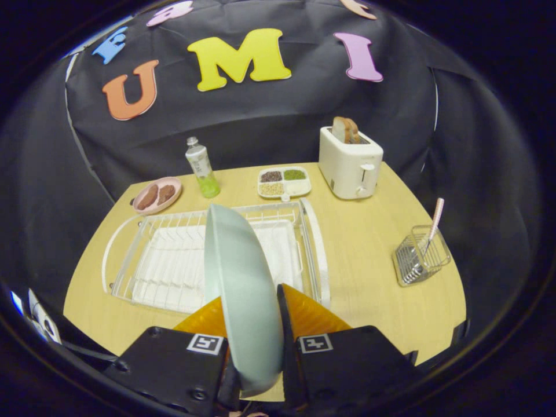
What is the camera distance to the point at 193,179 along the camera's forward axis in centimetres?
68.7

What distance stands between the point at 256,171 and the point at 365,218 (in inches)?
17.00

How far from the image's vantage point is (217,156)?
75.4 cm

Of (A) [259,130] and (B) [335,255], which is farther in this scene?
(A) [259,130]

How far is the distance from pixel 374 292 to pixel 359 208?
275 mm

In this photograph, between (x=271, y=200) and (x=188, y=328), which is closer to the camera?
(x=188, y=328)

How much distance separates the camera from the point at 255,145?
73.4 cm

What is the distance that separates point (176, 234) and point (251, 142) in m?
0.51

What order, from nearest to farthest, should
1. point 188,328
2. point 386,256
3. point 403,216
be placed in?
point 188,328, point 386,256, point 403,216

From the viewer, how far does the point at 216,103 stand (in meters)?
0.58

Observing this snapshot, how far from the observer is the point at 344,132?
47.0 cm

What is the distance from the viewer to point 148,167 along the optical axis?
0.74 metres

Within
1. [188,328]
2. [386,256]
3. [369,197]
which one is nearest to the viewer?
[188,328]

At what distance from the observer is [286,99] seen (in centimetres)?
59.7

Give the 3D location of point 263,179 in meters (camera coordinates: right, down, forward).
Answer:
(-0.047, -0.111, 0.620)

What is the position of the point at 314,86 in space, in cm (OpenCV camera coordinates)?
(15.1, -53.3, 55.1)

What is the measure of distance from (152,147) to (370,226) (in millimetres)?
929

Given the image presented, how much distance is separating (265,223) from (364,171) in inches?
11.71

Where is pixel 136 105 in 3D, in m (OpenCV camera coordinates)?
(-0.603, -0.530, 0.502)

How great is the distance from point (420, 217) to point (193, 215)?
643mm

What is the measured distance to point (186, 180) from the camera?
2.244 ft

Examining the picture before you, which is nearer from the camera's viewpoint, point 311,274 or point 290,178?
point 311,274

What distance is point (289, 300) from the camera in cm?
11.2
